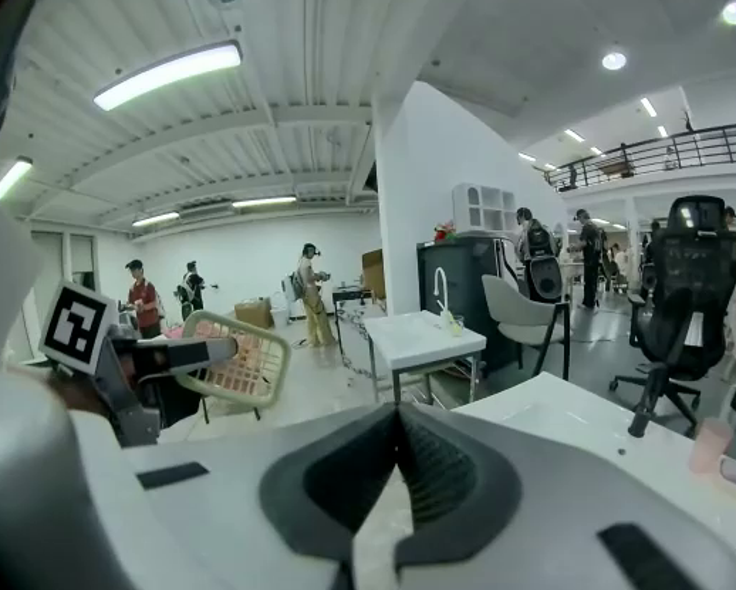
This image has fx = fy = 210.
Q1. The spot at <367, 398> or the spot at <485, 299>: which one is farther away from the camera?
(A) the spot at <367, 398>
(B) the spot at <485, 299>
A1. A

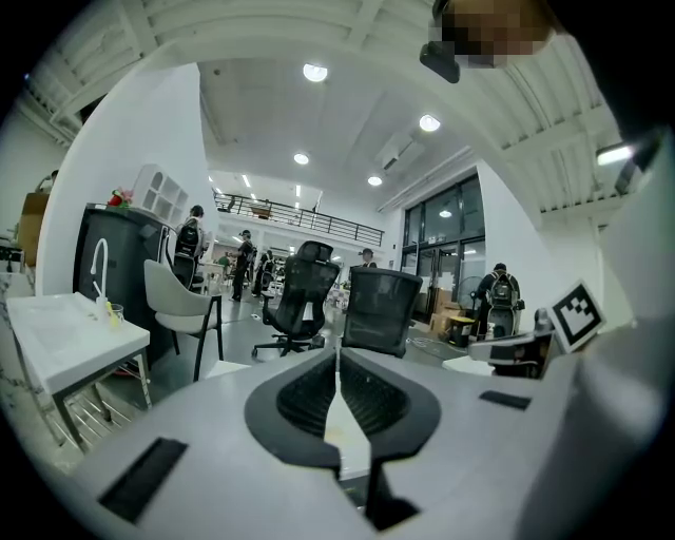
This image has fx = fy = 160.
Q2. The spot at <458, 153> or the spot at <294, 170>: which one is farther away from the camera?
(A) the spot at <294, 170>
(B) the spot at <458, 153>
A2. A

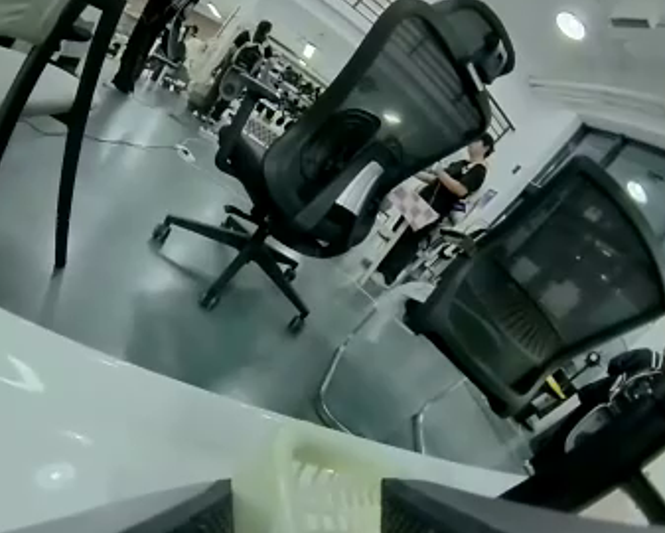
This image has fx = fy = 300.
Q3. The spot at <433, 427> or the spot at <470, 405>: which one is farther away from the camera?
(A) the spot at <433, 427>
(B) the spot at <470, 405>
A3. B

